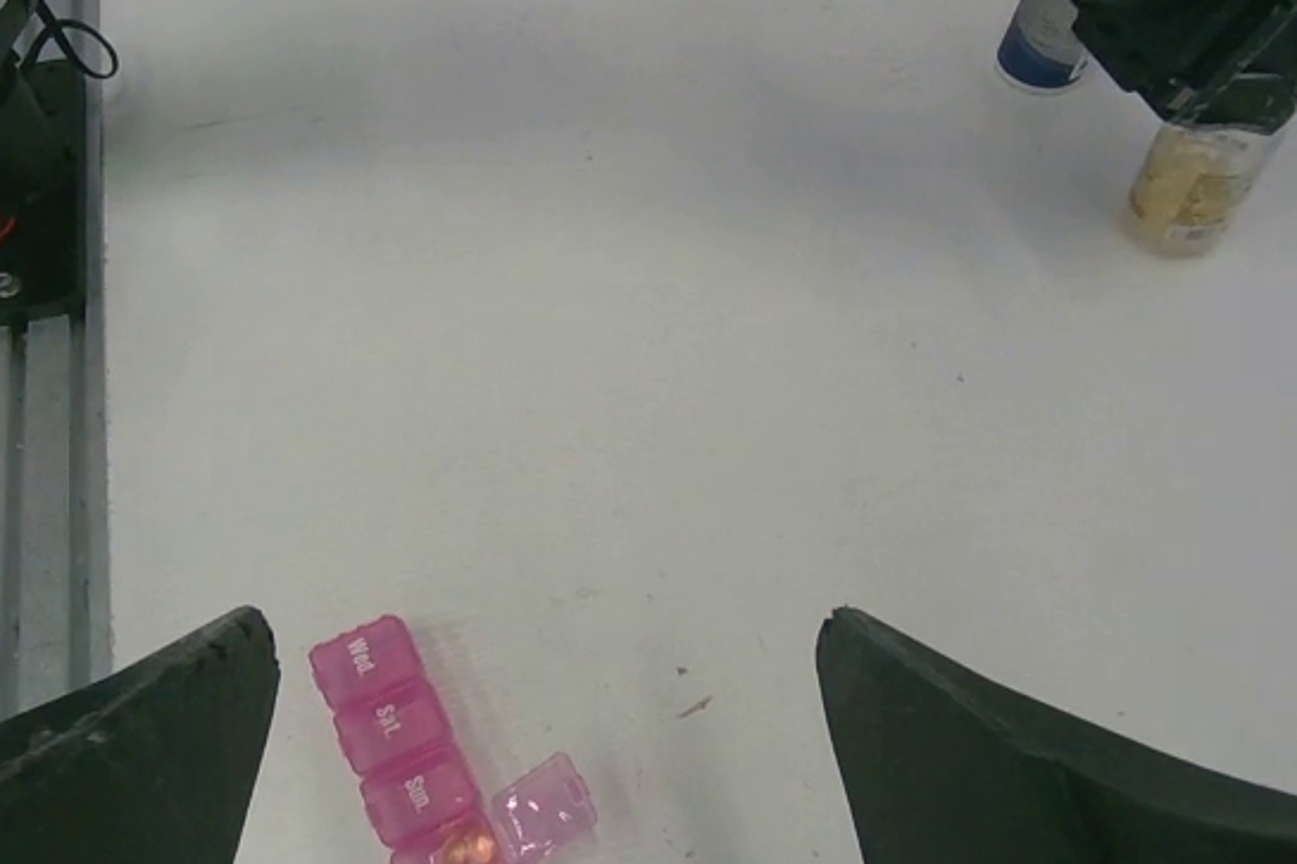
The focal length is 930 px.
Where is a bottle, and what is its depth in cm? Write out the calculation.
Location: (1198, 177)
Endpoints: (1150, 149), (1240, 203)
Size in pixels = √((1240 − 1150)² + (203 − 149)²) = 105 px
Physical size ≈ 5.2 cm
Depth = focal length × physical size ÷ size in pixels = 930 × 5.2 ÷ 105 = 46.1 cm
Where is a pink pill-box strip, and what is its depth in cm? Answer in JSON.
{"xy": [455, 850], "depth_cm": 33.2}
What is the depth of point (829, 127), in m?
0.542
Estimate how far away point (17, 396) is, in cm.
45.6
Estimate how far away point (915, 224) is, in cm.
50.3
